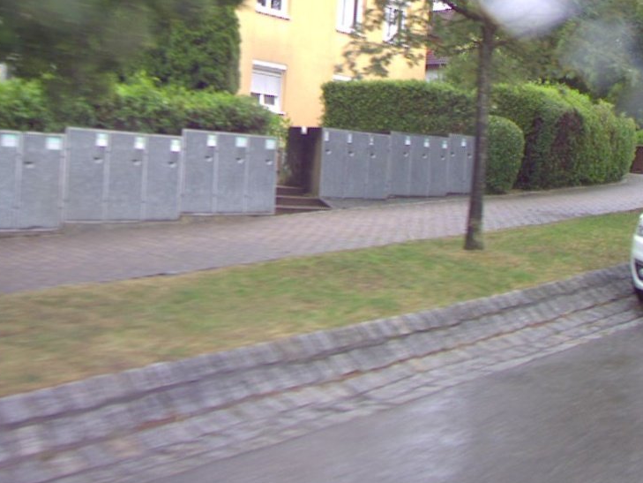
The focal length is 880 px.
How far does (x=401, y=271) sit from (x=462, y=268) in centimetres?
66

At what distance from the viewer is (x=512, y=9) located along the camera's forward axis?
1014 cm

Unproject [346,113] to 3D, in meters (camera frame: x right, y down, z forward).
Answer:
(0.58, -3.00, 21.54)

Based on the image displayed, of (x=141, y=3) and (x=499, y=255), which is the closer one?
(x=141, y=3)

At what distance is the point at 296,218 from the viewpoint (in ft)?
44.3

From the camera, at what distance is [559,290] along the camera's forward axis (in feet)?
27.5

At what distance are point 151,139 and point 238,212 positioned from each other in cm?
205

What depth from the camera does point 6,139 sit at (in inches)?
410

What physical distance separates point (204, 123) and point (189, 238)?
8.51ft

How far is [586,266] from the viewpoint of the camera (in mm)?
9470

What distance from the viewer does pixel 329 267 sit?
8371 mm

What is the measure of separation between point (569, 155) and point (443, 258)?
14448 mm

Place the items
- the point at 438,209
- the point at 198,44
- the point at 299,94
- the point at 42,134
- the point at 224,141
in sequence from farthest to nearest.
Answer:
the point at 299,94
the point at 438,209
the point at 198,44
the point at 224,141
the point at 42,134

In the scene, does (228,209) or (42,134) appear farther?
(228,209)

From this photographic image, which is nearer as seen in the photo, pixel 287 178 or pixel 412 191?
pixel 287 178

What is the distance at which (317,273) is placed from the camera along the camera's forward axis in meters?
8.04

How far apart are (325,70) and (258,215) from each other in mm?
12743

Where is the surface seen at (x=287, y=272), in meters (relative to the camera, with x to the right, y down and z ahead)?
(-0.33, 0.26, 8.03)

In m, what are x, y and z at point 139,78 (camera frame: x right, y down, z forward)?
(-2.65, -2.27, 12.42)

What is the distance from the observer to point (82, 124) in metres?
11.3

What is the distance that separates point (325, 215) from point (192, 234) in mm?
3257

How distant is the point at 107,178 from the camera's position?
11.7 metres

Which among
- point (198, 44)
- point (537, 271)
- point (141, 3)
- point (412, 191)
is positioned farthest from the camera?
point (412, 191)
